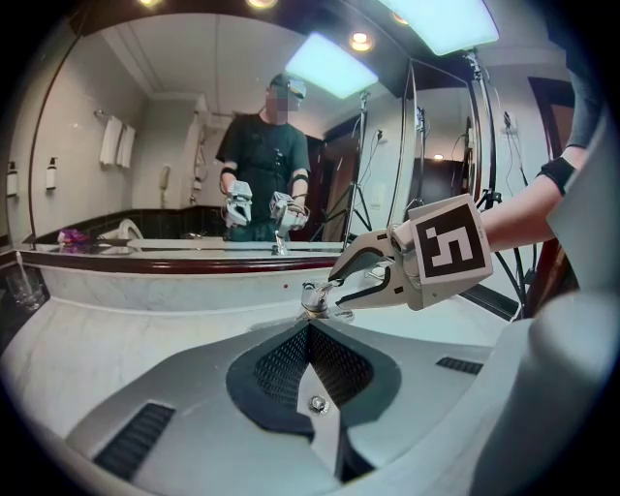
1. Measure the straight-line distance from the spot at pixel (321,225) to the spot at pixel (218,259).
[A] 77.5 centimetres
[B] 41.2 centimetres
[A] 77.5 centimetres
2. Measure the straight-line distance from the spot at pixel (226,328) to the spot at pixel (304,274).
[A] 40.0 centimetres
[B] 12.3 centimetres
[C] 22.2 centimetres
[C] 22.2 centimetres
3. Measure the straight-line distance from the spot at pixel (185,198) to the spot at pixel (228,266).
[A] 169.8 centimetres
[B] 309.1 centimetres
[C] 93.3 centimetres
[A] 169.8 centimetres
